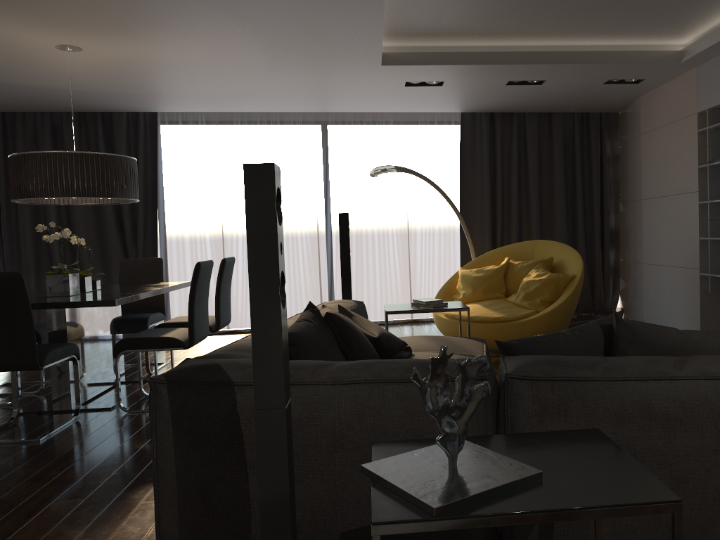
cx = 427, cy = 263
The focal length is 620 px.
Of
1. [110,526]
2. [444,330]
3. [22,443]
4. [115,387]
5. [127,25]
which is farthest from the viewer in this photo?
[444,330]

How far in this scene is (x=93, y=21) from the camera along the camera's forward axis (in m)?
3.89

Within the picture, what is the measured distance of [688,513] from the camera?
171cm

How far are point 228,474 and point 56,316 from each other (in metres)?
2.91

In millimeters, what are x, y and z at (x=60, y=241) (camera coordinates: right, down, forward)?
(-3984, -242, 6698)

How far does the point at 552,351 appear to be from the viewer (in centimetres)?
208

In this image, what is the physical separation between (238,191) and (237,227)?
0.42 m

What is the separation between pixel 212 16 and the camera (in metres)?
3.87

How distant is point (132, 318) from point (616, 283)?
18.3ft

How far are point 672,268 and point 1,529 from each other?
5565mm

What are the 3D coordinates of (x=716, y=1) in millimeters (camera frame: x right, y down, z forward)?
(2064, -1876, 4416)

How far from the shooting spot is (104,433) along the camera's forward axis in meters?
3.60

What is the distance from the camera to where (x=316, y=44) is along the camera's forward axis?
4505 mm

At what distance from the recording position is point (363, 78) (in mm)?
5507

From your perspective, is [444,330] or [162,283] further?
[444,330]

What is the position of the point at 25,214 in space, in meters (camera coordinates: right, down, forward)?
(-4.28, -0.52, 6.58)

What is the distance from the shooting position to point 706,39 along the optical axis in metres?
4.93

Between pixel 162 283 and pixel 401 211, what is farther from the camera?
pixel 401 211

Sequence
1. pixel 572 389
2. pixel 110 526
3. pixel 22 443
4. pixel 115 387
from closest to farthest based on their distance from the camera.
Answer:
pixel 572 389 → pixel 110 526 → pixel 22 443 → pixel 115 387

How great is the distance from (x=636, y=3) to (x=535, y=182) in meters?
3.19

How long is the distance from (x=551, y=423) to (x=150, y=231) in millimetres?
6324

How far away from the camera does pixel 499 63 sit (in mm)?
5205

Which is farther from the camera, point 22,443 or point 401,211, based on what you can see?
point 401,211
